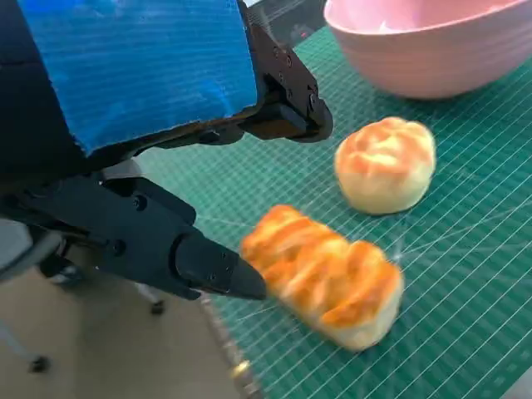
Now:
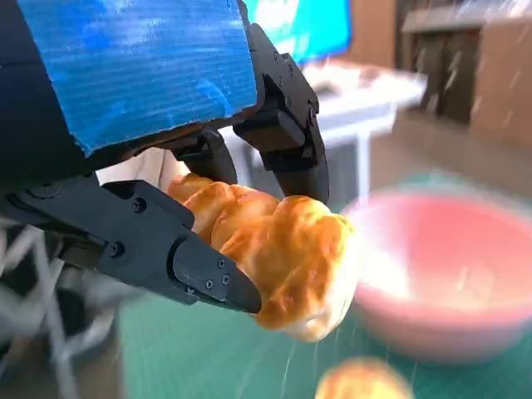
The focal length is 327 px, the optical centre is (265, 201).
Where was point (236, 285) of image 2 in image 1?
on the gripper
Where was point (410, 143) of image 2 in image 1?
out of view
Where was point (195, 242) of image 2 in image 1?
on the gripper
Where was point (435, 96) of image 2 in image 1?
out of view
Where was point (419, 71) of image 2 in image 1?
out of view
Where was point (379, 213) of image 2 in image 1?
out of view
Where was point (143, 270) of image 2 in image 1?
on the gripper
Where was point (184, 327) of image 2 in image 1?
[208, 154]
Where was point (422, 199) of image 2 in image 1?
out of view
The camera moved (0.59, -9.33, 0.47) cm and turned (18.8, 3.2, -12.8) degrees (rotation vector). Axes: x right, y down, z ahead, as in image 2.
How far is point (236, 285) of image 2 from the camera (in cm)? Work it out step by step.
Same point in image 1: it moves with the camera, so can't triangulate
Depth ≈ 10.8 cm
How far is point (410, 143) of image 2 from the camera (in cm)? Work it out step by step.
Same point in image 1: out of view, so can't triangulate
Depth ≈ 242.6 cm
